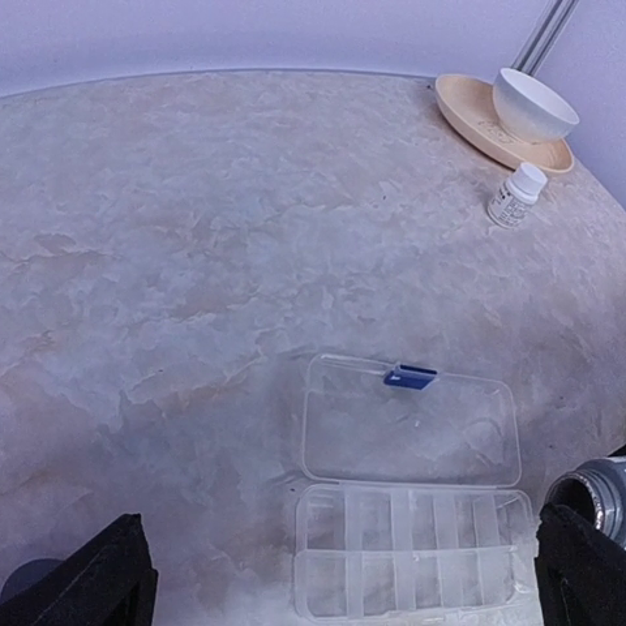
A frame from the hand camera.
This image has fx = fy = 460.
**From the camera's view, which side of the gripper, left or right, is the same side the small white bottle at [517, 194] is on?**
right

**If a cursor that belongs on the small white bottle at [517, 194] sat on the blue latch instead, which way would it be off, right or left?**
left

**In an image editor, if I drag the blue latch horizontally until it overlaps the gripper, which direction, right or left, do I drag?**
left

